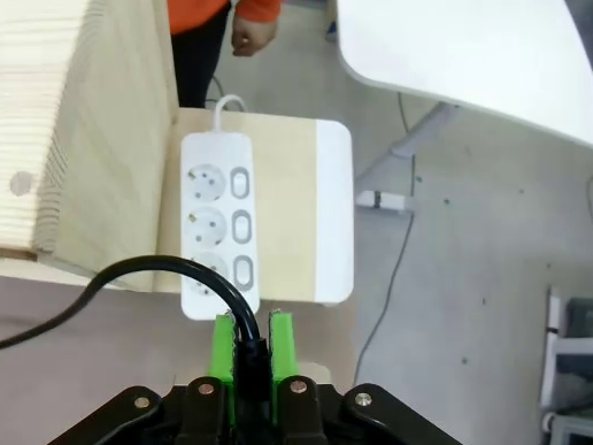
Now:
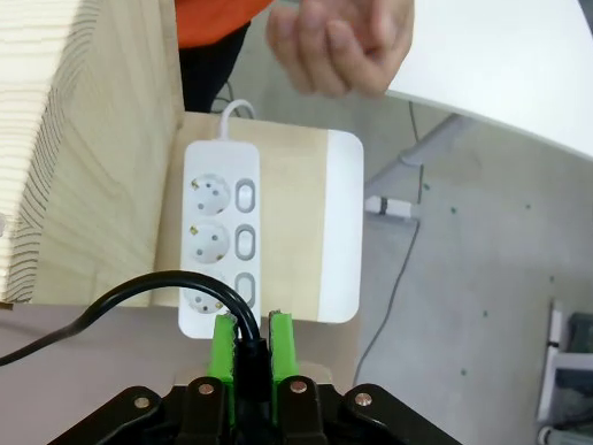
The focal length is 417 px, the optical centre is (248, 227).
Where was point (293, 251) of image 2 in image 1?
[288, 235]
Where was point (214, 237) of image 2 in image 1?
[212, 223]
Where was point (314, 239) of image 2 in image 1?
[307, 223]
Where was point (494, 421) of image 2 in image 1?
[497, 408]
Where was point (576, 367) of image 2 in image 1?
[576, 352]
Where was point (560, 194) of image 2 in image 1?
[552, 182]
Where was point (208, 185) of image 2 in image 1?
[204, 175]
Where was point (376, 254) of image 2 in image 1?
[372, 247]
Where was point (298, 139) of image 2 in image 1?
[288, 129]
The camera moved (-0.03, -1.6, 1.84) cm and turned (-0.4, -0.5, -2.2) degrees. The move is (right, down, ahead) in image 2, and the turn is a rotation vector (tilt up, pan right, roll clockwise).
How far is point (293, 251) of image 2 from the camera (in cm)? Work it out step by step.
Same point in image 1: (288, 235)
Lens distortion: small
With the camera's turn undone = (288, 235) rotated by (0.4, 0.5, 2.2) degrees = (291, 234)
Disparity in y = 234 - 251 = -17 px
Pixels from centre = 234 - 227 = 7 px
Depth = (focal length * move down - pixels from centre * move ahead) / disparity = (417 * (-1.6) - 7 * 1.84) / (-17) = (-667.2 - 12.88) / (-17) = -680.08 / (-17) = 40.0 cm
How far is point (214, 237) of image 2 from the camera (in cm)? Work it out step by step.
Same point in image 1: (212, 223)
Lens distortion: small
With the camera's turn undone = (212, 223) rotated by (0.4, 0.5, 2.2) degrees = (216, 219)
Disparity in y = 219 - 237 = -18 px
Pixels from centre = 219 - 227 = -8 px
Depth = (focal length * move down - pixels from centre * move ahead) / disparity = (417 * (-1.6) - (-8) * 1.84) / (-18) = (-667.2 - (-14.72)) / (-18) = -652.48 / (-18) = 36.2 cm
